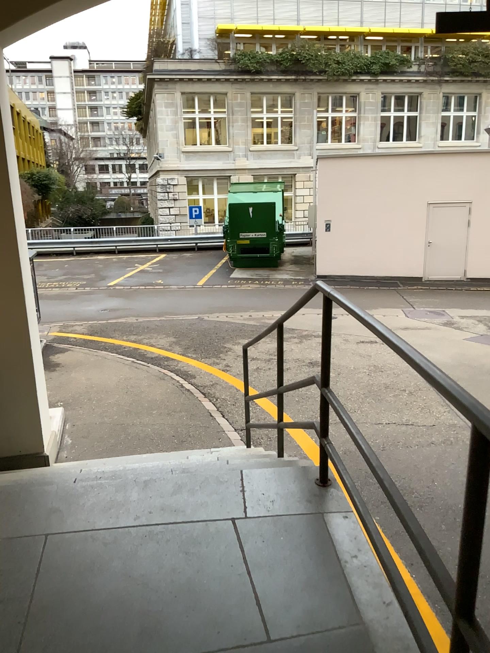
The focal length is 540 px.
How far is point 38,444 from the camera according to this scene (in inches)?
170

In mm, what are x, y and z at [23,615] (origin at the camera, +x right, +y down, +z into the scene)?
(-723, 968, 1774)

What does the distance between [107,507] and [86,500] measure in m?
0.12

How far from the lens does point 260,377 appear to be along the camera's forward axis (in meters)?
4.85

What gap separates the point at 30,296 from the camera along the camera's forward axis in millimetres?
4242

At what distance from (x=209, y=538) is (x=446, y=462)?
3093 mm

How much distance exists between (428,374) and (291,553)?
1196 mm

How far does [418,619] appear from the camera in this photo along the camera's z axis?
1.50m

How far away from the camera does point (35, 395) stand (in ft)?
14.0

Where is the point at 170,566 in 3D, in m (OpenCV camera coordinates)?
(-0.27, 0.91, 1.99)

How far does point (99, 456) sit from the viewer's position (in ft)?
13.6

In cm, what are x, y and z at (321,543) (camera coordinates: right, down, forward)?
(30, 87, 211)

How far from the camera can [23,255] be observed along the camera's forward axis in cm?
412

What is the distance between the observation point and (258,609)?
5.81 feet

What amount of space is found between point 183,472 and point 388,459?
2.46 m

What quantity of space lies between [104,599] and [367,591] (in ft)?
2.92

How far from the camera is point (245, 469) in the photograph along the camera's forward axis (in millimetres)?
2707
